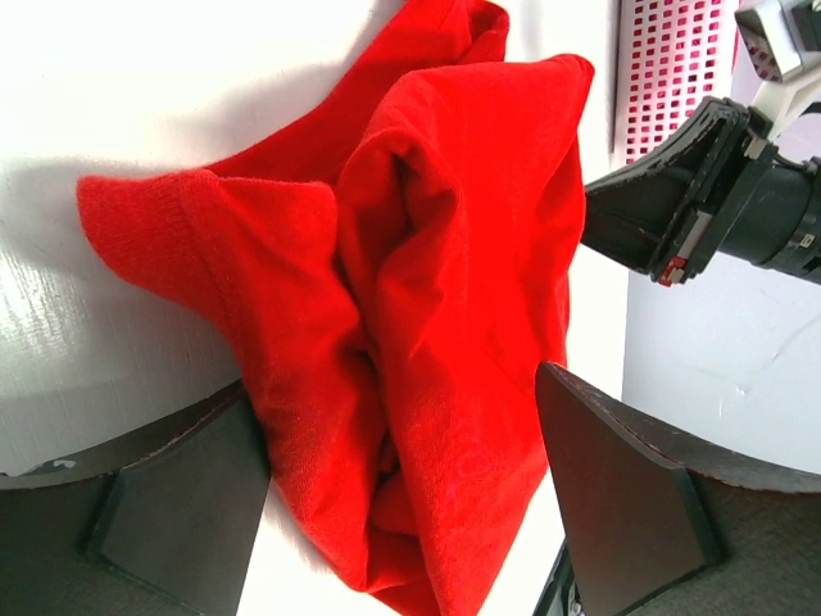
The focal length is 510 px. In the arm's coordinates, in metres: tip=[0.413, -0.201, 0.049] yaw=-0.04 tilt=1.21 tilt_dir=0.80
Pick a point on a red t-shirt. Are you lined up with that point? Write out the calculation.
Red t-shirt: pixel (436, 295)
Spot straight below the gripper: (394, 369)
Error right in the picture ≈ -0.005 m (as if seen from straight overhead; perspective puts the point's pixel right of the landing spot)
Error up in the picture ≈ 0.023 m
Picture right, in the arm's axes = (cos(yaw), sin(yaw)) = (cos(-0.04), sin(-0.04)) = (0.999, -0.040)
Picture up, in the arm's axes = (-sin(yaw), cos(yaw)) = (0.040, 0.999)
Move = error right · picture right + error up · picture up = -0.005 · (0.999, -0.040) + 0.023 · (0.040, 0.999) = (-0.004, 0.023) m
Goal = tip + move = (0.413, -0.201) + (-0.004, 0.023) = (0.409, -0.178) m
Distance to move = √((-0.004)² + 0.023²) = 0.023 m
Lined up (within 0.02 m)? 0.023 ≥ 0.02, so no
